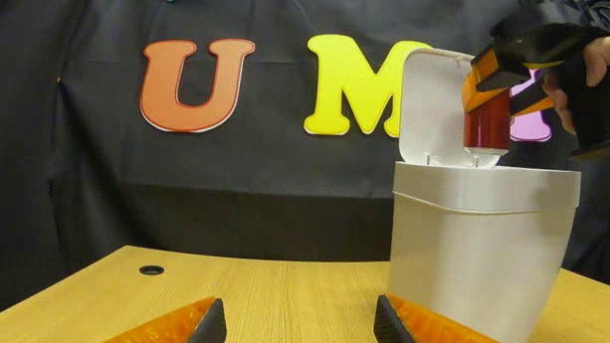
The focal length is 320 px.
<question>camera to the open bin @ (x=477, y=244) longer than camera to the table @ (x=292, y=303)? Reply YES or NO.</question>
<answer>NO</answer>
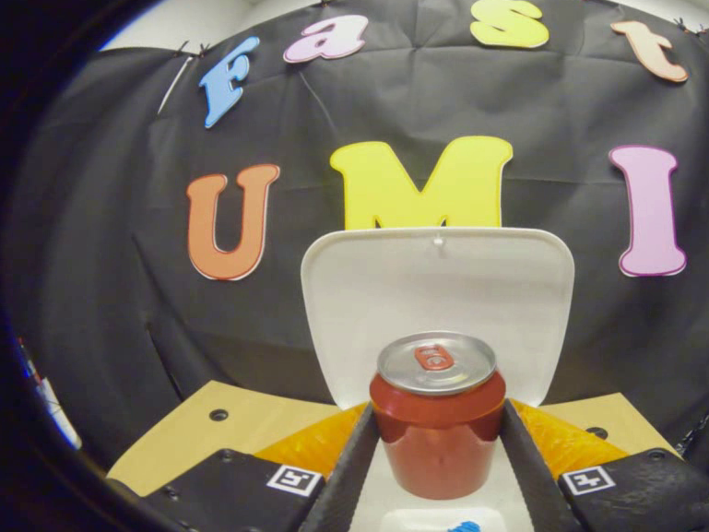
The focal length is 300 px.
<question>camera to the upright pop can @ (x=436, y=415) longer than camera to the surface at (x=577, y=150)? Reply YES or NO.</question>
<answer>NO</answer>
